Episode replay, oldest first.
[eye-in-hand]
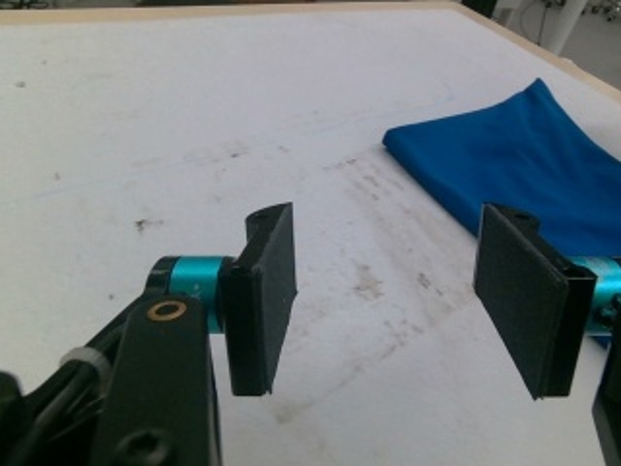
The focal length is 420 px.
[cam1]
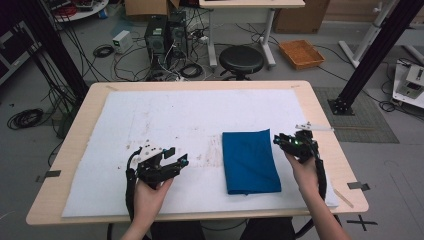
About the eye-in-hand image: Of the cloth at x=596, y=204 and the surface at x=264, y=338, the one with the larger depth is the cloth at x=596, y=204.
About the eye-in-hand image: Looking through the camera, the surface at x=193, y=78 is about 33 centimetres away.
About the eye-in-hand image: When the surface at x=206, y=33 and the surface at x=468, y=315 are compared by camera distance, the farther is the surface at x=206, y=33.
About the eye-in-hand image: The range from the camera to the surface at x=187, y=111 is 30 centimetres.
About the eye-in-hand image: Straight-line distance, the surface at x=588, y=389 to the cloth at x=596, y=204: 15 centimetres.
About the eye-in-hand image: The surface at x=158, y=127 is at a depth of 28 centimetres.
